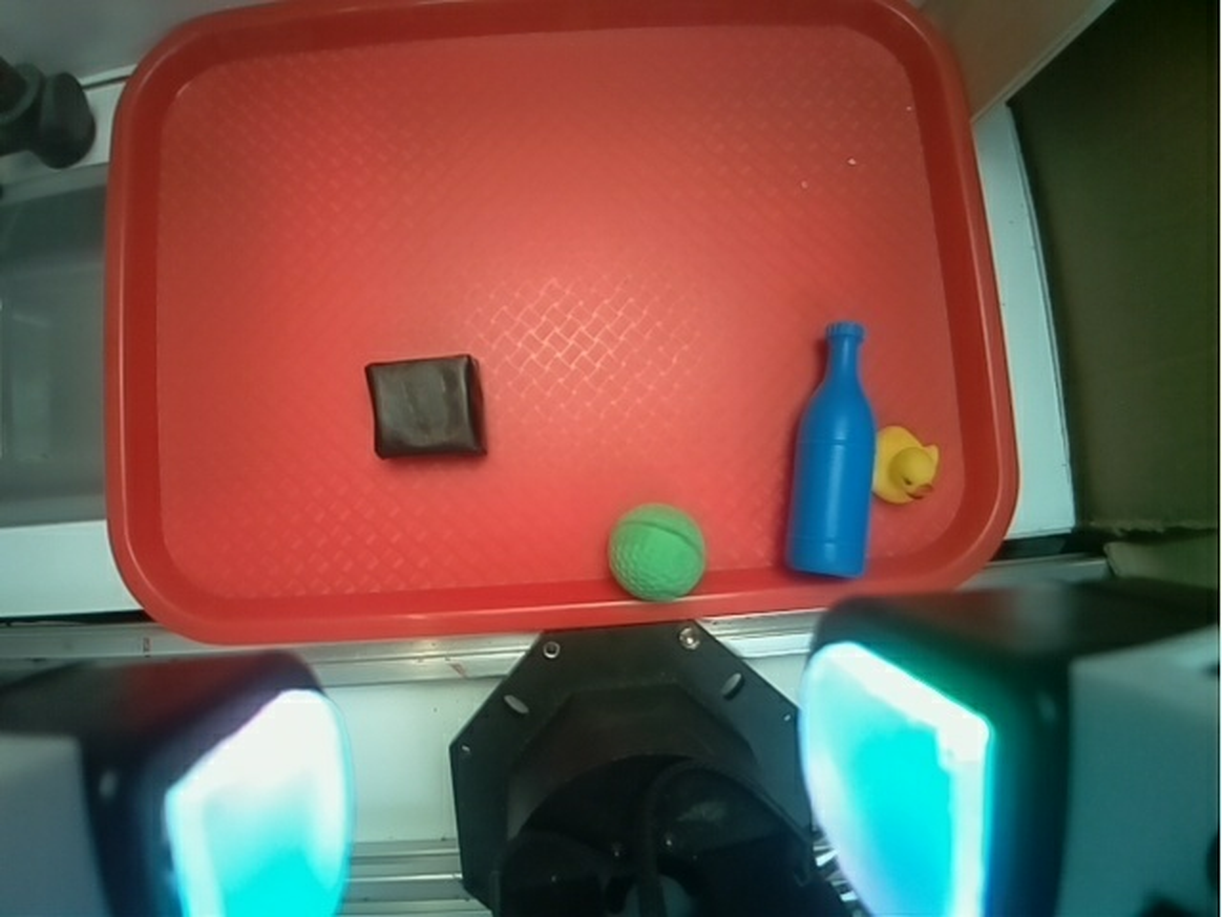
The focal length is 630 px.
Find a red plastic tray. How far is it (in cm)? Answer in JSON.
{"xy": [535, 113], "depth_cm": 30.0}
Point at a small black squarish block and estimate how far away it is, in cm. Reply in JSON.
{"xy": [422, 405], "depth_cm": 27.2}
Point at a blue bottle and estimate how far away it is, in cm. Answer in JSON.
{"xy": [835, 459], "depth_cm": 26.5}
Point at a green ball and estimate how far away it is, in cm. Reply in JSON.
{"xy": [659, 551], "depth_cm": 25.4}
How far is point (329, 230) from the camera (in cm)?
29.5
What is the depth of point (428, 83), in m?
0.299
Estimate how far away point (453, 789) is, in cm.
26.5
